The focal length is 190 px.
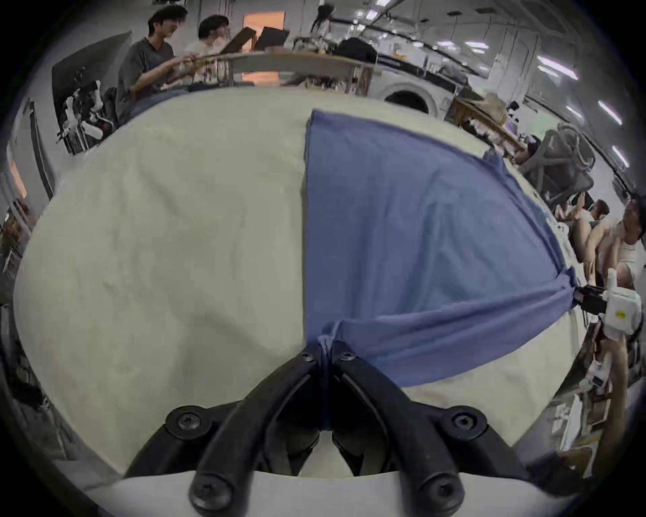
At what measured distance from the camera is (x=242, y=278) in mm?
124

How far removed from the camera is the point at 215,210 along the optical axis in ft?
0.48

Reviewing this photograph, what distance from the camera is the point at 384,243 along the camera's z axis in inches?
7.12

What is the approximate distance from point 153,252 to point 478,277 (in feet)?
1.13

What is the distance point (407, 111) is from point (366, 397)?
3.076ft

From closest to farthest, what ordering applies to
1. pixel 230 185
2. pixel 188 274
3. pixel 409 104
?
pixel 188 274 < pixel 230 185 < pixel 409 104

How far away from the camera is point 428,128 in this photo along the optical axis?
17.73 inches

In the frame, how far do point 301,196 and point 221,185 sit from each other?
8.2 cm

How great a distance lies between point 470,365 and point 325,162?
278mm

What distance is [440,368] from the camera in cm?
13.8

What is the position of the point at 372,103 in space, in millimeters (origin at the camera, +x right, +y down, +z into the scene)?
(180, -567, 535)

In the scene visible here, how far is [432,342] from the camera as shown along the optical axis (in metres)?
0.15

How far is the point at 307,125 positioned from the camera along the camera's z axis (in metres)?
0.27

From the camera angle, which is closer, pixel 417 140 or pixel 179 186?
pixel 179 186

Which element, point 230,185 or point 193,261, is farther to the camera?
point 230,185

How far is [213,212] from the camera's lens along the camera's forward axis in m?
0.15

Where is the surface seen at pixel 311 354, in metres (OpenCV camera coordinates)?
(-0.007, 0.054, 0.100)

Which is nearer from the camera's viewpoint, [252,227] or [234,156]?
[252,227]

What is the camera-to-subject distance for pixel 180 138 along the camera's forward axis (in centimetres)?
22.0

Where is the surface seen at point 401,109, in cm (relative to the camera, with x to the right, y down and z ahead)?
(32.5, -61.8, 59.2)

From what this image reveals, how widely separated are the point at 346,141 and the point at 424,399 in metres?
0.33

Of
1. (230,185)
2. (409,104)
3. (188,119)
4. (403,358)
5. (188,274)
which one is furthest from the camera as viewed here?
(409,104)

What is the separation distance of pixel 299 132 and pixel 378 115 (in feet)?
1.00
